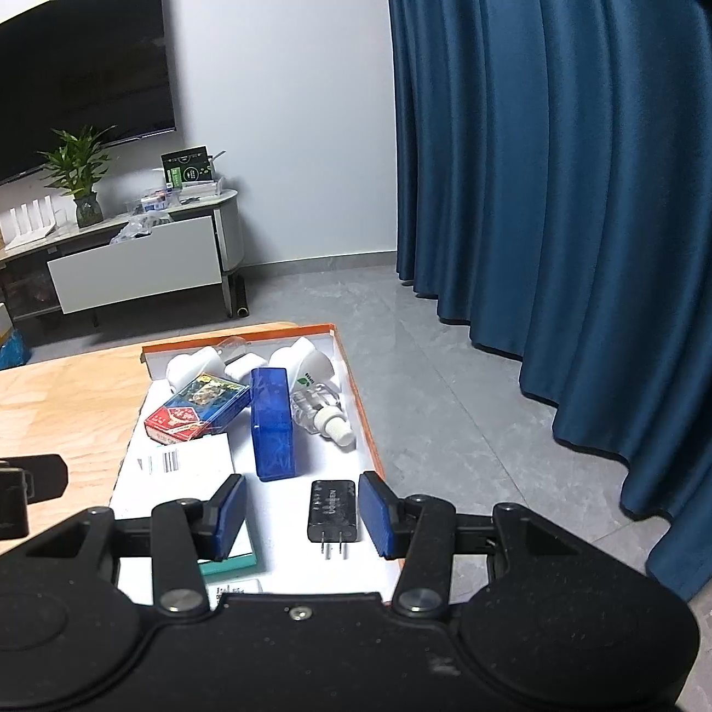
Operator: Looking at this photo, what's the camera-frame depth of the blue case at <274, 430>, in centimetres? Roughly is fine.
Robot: ~33 centimetres
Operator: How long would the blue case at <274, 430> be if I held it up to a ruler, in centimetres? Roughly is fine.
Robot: ~10 centimetres
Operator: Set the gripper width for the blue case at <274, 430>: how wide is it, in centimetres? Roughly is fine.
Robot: ~3 centimetres
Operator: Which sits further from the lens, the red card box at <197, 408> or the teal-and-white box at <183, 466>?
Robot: the red card box
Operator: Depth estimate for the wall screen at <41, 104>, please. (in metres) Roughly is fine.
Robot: ~1.16 metres
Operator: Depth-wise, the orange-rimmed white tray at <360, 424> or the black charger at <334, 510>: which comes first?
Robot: the black charger
